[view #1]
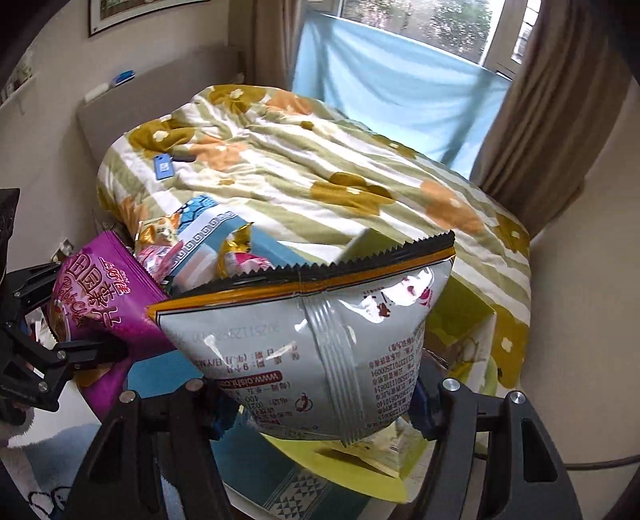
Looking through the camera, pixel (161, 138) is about 75 cm away.
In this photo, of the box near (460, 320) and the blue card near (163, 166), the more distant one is the blue card.
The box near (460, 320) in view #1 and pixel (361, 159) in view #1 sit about 73 cm from each other.
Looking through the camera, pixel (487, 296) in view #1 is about 62 cm away.
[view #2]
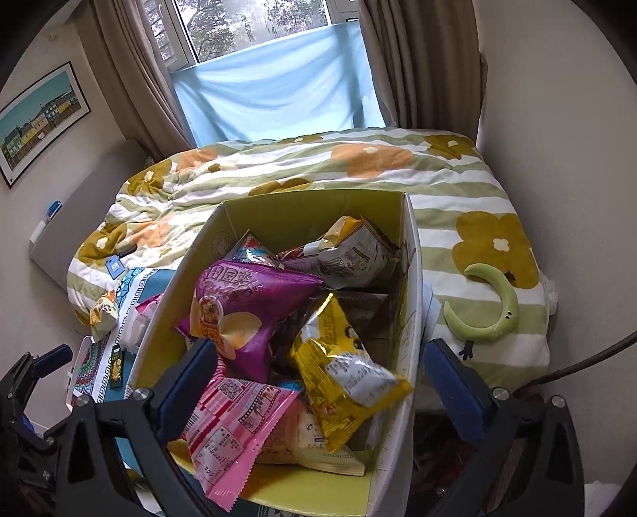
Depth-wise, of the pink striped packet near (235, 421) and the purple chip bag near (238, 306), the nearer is the pink striped packet.
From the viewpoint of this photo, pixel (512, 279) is 41 cm away.
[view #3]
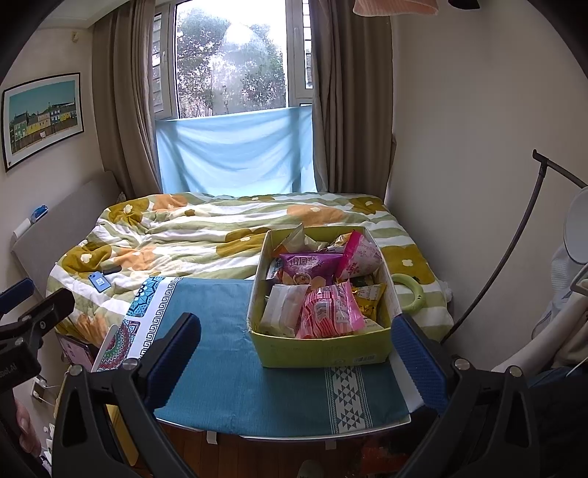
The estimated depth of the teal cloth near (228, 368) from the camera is 38 cm.
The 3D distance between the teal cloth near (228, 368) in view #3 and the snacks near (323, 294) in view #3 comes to 24 cm.
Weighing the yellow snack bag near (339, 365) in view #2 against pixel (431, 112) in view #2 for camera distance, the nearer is the yellow snack bag near (339, 365) in view #2.
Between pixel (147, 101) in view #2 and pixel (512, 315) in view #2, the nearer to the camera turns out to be pixel (512, 315) in view #2.
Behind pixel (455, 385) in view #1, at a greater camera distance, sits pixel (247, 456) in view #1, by 19 cm.
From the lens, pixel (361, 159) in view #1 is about 86 cm away.
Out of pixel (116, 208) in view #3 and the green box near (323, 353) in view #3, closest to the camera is the green box near (323, 353) in view #3.
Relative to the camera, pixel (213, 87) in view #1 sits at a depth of 90 cm.
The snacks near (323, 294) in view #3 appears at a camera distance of 34 cm.
